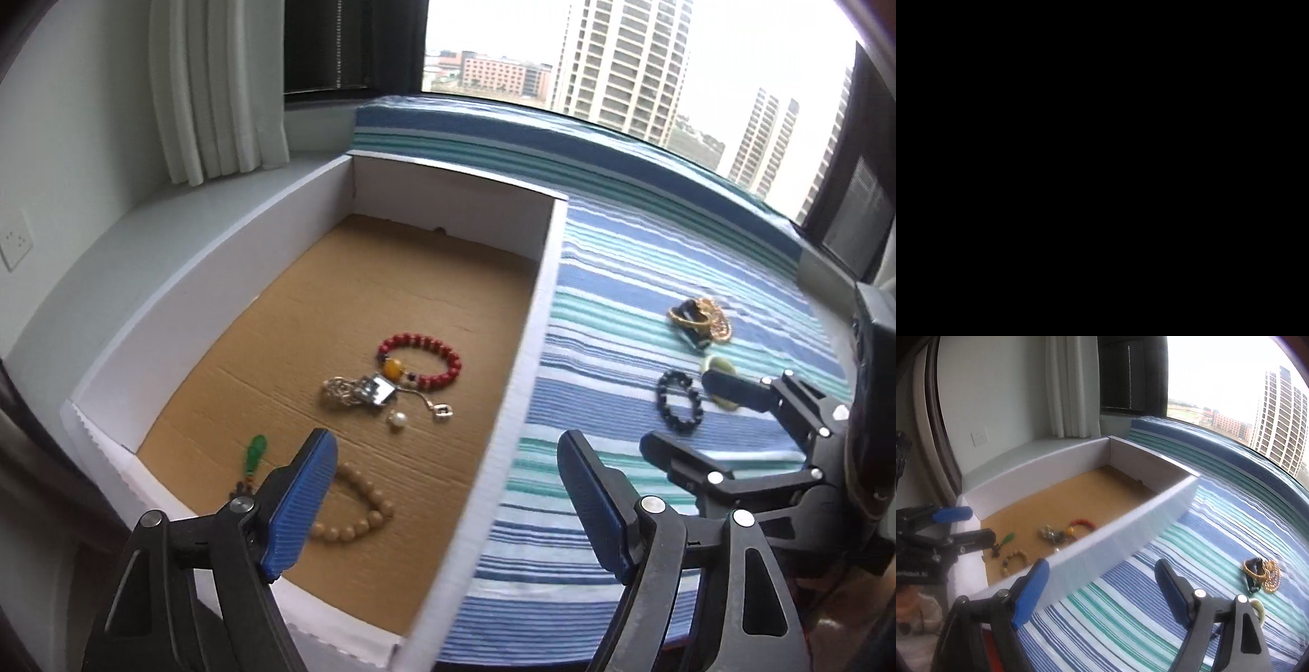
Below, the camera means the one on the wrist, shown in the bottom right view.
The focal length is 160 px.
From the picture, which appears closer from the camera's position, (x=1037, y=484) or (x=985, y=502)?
(x=985, y=502)

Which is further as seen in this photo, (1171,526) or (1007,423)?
(1007,423)

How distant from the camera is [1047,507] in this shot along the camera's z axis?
1.268 feet

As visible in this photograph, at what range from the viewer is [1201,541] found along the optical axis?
0.29 meters

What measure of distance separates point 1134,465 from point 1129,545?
27.2 cm

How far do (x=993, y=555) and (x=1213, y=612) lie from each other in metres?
0.37

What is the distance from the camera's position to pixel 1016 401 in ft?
2.26

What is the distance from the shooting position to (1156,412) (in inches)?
27.51

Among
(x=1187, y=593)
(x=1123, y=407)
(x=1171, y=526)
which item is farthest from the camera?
(x=1123, y=407)

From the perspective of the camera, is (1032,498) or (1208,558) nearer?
(1208,558)

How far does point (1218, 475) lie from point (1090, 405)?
65.5cm

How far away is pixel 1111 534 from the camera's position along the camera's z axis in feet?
0.65

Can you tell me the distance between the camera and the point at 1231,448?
44.6 centimetres

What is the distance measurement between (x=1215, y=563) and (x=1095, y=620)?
25.2 centimetres

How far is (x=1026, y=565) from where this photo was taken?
0.862ft

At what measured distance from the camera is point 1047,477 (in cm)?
43.4

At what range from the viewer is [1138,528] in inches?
9.46

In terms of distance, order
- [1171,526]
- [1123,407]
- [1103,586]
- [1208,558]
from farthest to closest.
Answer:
1. [1123,407]
2. [1171,526]
3. [1208,558]
4. [1103,586]

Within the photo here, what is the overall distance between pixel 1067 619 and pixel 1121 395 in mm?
1010

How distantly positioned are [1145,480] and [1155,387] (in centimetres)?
57.0

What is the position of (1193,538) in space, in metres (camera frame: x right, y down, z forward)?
(0.196, 0.072, 0.303)

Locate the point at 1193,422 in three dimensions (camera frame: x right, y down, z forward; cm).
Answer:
(44.0, -40.2, 62.5)

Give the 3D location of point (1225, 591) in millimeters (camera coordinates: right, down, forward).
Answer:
(231, 158, 202)
